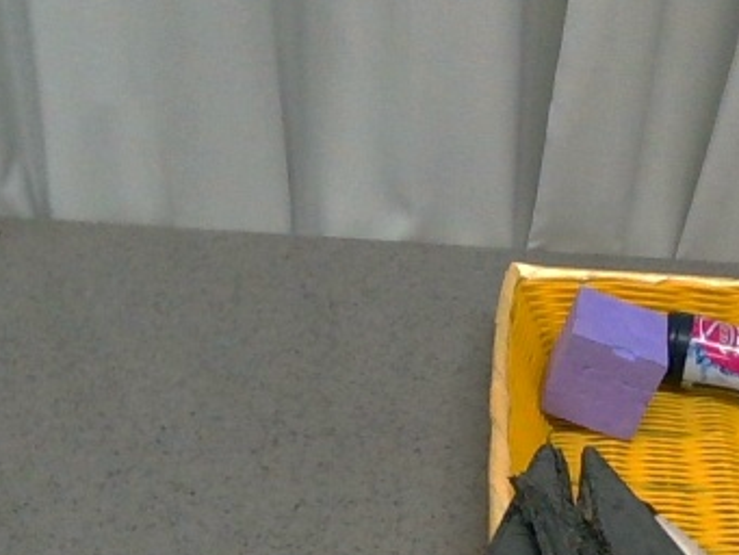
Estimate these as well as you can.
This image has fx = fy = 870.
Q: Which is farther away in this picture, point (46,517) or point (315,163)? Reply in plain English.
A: Probably point (315,163).
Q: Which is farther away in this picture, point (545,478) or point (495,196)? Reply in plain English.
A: Probably point (495,196).
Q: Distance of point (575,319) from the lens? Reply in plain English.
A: About 48.7 cm.
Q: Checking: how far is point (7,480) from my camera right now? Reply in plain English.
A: Roughly 50.1 cm from the viewpoint.
